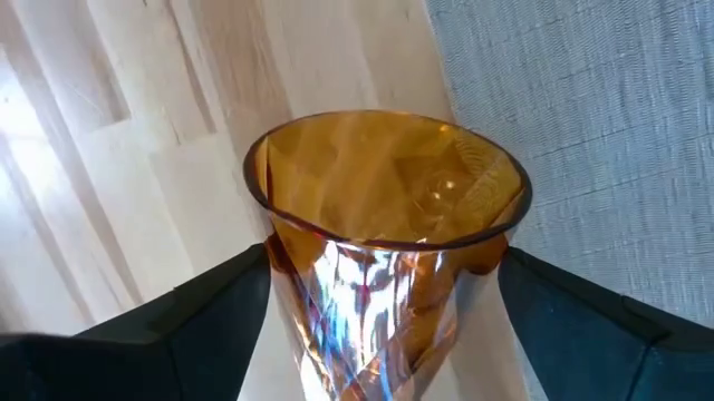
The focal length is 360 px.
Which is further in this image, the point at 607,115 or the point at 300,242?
the point at 607,115

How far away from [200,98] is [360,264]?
5.15 inches

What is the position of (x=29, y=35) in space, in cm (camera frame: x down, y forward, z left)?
(-8.9, 18.9, 17.4)

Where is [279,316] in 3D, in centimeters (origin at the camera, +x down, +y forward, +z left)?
(6.5, 20.7, 4.6)

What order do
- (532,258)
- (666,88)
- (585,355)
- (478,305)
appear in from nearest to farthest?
(585,355), (532,258), (666,88), (478,305)

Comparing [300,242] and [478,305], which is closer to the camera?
[300,242]

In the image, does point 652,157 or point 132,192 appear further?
point 132,192

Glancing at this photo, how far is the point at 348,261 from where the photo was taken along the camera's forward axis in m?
0.109

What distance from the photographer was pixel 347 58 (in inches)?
6.52

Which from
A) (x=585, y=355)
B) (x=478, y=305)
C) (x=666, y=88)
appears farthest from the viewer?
(x=478, y=305)

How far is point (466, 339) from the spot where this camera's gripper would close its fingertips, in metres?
0.107

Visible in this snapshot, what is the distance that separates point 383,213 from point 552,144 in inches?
3.24

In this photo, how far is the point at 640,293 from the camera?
6.67 inches

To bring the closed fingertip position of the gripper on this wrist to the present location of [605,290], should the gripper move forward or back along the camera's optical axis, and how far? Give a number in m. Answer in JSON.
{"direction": "back", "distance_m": 0.032}

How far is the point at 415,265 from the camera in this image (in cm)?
10.9

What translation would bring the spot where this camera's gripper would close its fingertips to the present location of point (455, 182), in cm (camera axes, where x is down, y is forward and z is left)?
(-2.8, 4.2, -3.0)

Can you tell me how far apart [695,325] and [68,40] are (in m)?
0.267

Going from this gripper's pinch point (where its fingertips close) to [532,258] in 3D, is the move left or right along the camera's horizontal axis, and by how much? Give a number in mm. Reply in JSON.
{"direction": "right", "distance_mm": 36}

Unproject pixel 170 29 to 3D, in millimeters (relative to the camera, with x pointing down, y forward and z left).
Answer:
(-86, 176, 93)

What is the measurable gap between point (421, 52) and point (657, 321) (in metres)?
0.133

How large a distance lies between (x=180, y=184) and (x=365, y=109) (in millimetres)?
110

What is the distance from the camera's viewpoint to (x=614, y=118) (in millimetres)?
153

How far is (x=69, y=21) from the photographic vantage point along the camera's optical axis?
0.602 ft

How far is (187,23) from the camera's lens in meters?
0.174

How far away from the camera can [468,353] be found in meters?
0.193

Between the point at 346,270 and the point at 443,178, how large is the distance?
66 millimetres

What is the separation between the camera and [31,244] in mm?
225
